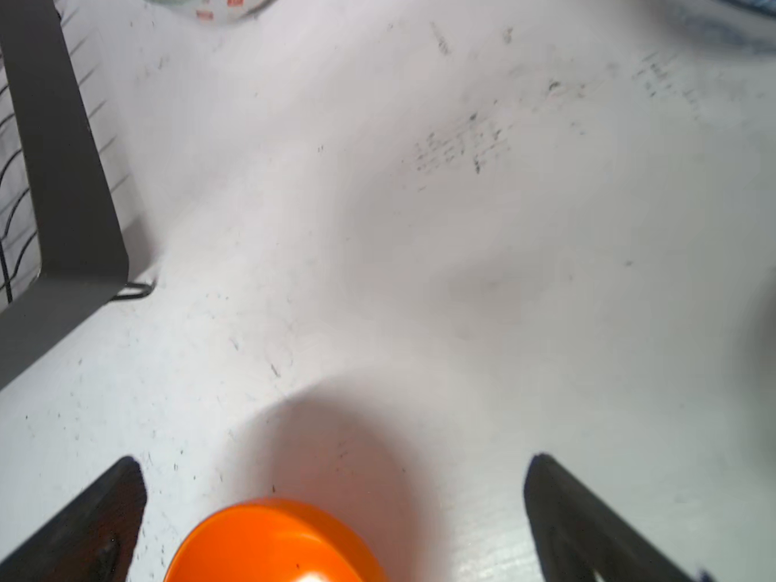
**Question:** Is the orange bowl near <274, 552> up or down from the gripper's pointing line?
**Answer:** Down.

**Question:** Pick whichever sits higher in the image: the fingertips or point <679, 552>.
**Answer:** The fingertips.

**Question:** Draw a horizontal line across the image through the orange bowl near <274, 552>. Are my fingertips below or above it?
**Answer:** Above.

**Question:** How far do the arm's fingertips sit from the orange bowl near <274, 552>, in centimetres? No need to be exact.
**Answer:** 13 centimetres.

